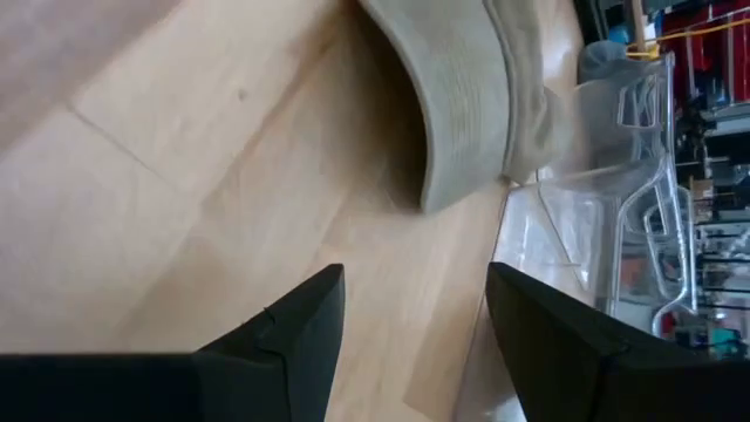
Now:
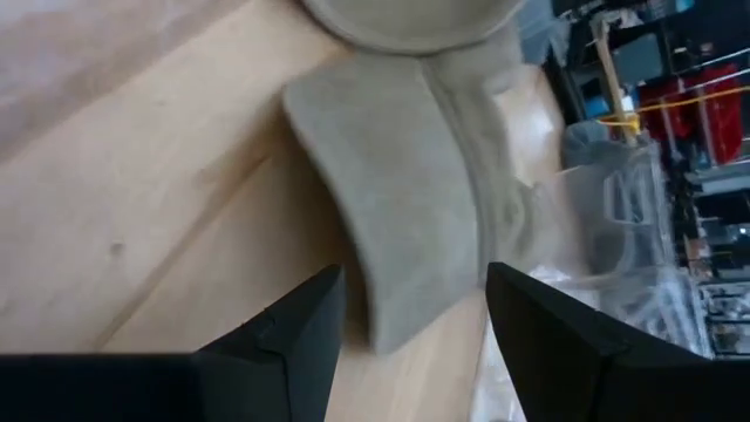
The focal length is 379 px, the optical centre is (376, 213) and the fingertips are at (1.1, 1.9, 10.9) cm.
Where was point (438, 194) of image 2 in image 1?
[481, 73]
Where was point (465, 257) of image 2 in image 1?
[498, 134]
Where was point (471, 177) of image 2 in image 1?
[506, 63]
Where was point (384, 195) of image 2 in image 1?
[441, 65]
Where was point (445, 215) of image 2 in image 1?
[486, 91]
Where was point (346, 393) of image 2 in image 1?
[394, 247]
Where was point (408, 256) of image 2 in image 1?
[456, 121]
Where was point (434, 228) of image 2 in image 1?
[476, 103]
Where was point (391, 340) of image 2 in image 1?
[435, 203]
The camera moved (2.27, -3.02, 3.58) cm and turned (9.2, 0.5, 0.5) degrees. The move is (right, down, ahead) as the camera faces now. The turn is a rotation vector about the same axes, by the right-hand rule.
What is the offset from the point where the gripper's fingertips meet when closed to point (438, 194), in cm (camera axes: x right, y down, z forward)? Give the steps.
Same point in image 1: (481, 73)
Lens distortion: small
With the camera's turn undone = (481, 73) rotated by (-9.2, -0.5, -0.5) degrees = (472, 138)
Disparity in y = 138 - 194 = -56 px
Pixels from centre = 138 - 213 = -75 px
Depth = (focal length * move down - pixels from centre * move ahead) / disparity = (379 * (-3.02) - (-75) * 3.58) / (-56) = (-1144.58 - (-268.5)) / (-56) = -876.08 / (-56) = 15.6 cm
Right of the camera = (x - centre x) * depth / focal length = (438 - 376) * 15.6 / 379 = 2.6 cm
Down from the camera = (y - centre y) * depth / focal length = (194 - 213) * 15.6 / 379 = -0.8 cm
From the fingertips = (right, down, depth) - fingertips = (2.6, -0.8, 15.6) - (1.1, 1.9, 10.9) = (1.5, -2.7, 4.7) cm
Would closing now pinch that exact spot? no
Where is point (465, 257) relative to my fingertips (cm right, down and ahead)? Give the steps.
Same point in image 1: (498, 134)
Lens distortion: small
With the camera's turn undone = (498, 134) rotated by (-9.2, -0.5, -0.5) degrees = (492, 195)
Disparity in y = 195 - 257 = -62 px
Pixels from centre = 195 - 213 = -18 px
Depth = (focal length * move down - pixels from centre * move ahead) / disparity = (379 * (-3.02) - (-18) * 3.58) / (-62) = (-1144.58 - (-64.44)) / (-62) = -1080.14 / (-62) = 17.4 cm
Right of the camera = (x - centre x) * depth / focal length = (465 - 376) * 17.4 / 379 = 4.1 cm
Down from the camera = (y - centre y) * depth / focal length = (257 - 213) * 17.4 / 379 = 2.0 cm
From the fingertips = (right, down, depth) - fingertips = (4.1, 2.0, 17.4) - (1.1, 1.9, 10.9) = (3.0, 0.1, 6.5) cm
Would closing now pinch that exact spot? no
